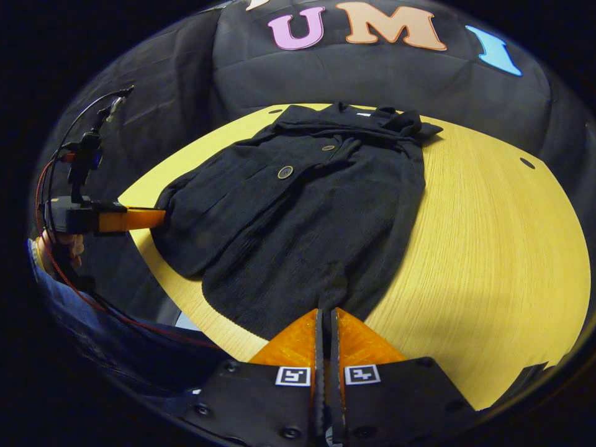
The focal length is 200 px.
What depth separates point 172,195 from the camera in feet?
0.968

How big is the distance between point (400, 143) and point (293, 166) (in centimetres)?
18.4

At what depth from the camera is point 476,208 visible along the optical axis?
190 mm

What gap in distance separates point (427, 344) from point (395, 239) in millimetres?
111

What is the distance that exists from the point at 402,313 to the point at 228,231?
18.8 centimetres

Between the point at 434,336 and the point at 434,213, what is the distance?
150 mm

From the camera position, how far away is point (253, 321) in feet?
0.474

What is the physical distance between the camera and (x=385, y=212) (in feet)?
0.661

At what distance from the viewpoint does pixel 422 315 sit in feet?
0.394

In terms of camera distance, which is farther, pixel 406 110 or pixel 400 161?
pixel 406 110

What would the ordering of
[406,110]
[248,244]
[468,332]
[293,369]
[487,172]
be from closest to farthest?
[293,369], [468,332], [248,244], [487,172], [406,110]

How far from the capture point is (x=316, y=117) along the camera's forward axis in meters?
0.367

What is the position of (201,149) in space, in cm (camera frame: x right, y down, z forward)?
(-26.8, -23.6, 48.8)

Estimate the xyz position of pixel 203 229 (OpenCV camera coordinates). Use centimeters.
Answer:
(-11.3, 0.5, 22.8)

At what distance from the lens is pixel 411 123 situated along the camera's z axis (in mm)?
279

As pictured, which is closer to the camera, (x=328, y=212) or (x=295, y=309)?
(x=295, y=309)

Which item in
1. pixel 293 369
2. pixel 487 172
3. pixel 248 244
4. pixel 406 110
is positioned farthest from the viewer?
pixel 406 110

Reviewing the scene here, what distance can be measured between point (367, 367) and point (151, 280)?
134.3 centimetres

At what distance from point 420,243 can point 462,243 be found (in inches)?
2.03

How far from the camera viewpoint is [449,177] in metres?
0.243

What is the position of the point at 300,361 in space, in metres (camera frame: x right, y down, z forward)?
(-0.001, 0.072, 0.075)

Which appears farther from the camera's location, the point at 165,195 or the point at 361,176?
the point at 165,195

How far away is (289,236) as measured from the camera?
20.0 cm
